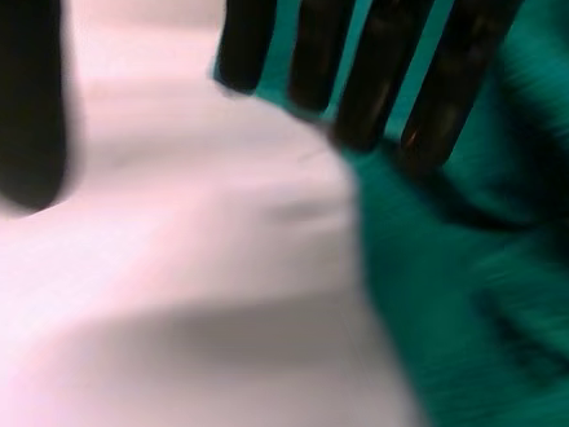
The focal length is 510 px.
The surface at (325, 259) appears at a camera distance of 25.8 cm.
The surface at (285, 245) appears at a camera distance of 25.9 cm.
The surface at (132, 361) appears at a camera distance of 21.7 cm.
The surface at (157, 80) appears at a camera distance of 32.0 cm.
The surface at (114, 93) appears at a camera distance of 30.9 cm.
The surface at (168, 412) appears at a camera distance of 20.8 cm.
